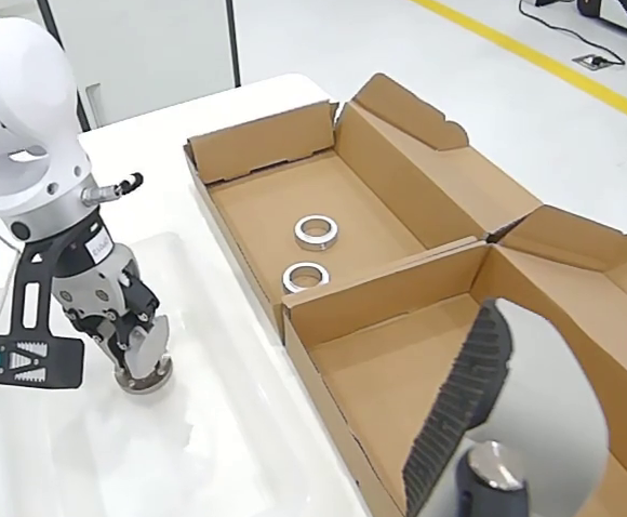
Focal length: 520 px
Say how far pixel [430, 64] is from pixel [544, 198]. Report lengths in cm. approx 94.9 centimetres
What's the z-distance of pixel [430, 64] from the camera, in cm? That's 244.3 centimetres.
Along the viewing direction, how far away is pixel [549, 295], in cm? About 48.7 centimetres.
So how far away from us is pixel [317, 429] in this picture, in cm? The depth is 45.2 centimetres.
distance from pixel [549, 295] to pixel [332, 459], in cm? They're about 23.9 centimetres apart.
